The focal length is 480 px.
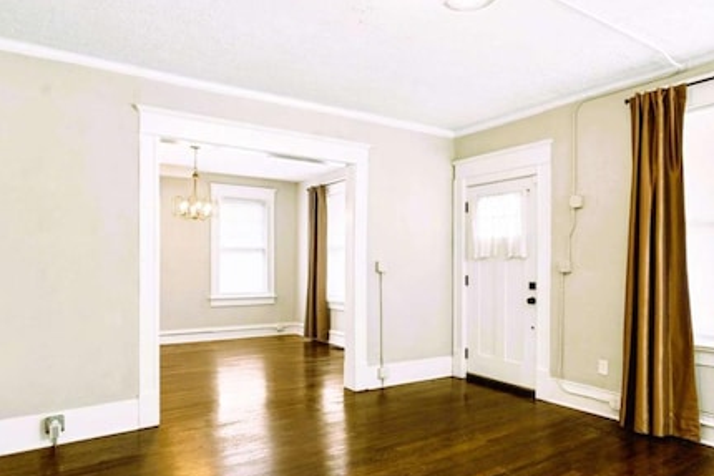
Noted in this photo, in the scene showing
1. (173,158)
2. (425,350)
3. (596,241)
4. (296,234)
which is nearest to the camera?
(596,241)

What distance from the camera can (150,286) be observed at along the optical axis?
3.77 m

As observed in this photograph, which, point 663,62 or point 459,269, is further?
point 459,269

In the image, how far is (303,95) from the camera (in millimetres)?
4389

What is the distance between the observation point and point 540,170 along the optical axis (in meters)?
4.55

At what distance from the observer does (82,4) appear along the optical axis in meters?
2.92

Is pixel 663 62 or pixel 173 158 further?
pixel 173 158

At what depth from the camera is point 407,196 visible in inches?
206

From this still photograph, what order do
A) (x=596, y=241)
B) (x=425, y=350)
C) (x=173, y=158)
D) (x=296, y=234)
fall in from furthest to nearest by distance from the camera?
(x=296, y=234), (x=173, y=158), (x=425, y=350), (x=596, y=241)

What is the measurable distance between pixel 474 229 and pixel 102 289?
362cm

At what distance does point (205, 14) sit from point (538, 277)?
3482mm

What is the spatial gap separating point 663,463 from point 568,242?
1.93 metres

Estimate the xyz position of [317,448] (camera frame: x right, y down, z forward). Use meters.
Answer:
(-0.27, 1.45, 3.22)

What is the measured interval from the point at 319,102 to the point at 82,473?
3.42 m

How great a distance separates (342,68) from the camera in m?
3.78

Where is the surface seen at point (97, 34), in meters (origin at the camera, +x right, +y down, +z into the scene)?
(-1.67, -1.31, 3.26)

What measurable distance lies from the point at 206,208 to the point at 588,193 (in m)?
4.92

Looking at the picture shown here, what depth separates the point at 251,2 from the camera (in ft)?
9.35

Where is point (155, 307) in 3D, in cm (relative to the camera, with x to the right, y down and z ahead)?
(-157, 56, 378)

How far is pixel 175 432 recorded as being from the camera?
356 centimetres

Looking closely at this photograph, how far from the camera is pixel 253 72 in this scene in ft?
12.7

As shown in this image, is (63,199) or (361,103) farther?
(361,103)

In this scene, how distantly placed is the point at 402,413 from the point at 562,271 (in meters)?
1.91
